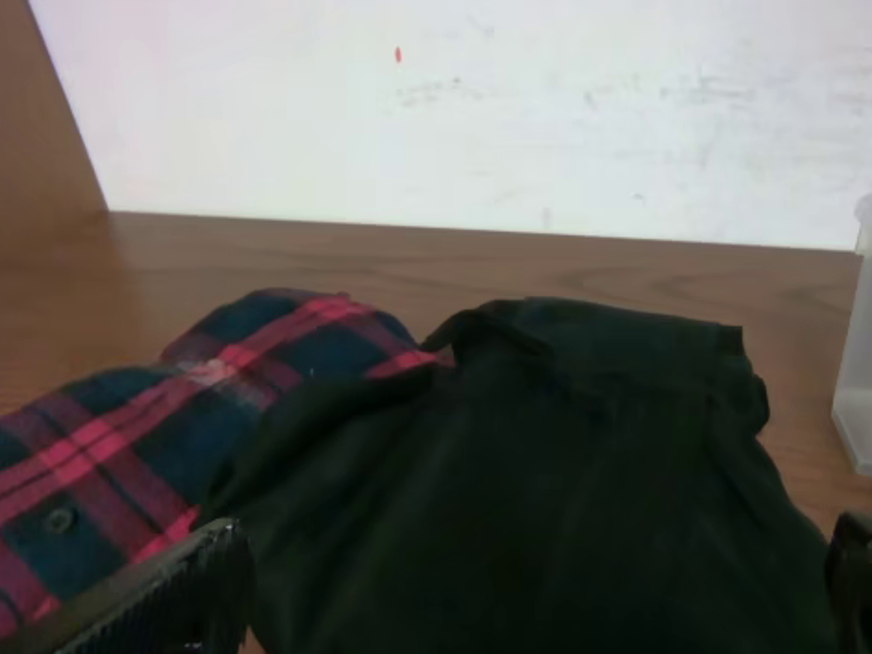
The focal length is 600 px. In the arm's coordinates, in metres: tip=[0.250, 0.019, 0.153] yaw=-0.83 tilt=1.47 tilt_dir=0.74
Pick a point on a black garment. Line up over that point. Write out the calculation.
Black garment: pixel (543, 484)
Spot straight below the gripper: below the picture
Error right in the picture ≈ 0.011 m
Error up in the picture ≈ 0.134 m
Picture right, in the arm's axes = (cos(yaw), sin(yaw)) = (cos(-0.83), sin(-0.83)) = (0.675, -0.738)
Picture up, in the arm's axes = (-sin(yaw), cos(yaw)) = (0.738, 0.675)
Move = error right × picture right + error up × picture up = 0.011 × (0.675, -0.738) + 0.134 × (0.738, 0.675) = (0.106, 0.082) m
Target = tip + move = (0.250, 0.019) + (0.106, 0.082) = (0.356, 0.101) m
Length of the move = √(0.106² + 0.082²) = 0.134 m
Lined up before the move (within 0.02 m)? 0.134 ≥ 0.02, so no
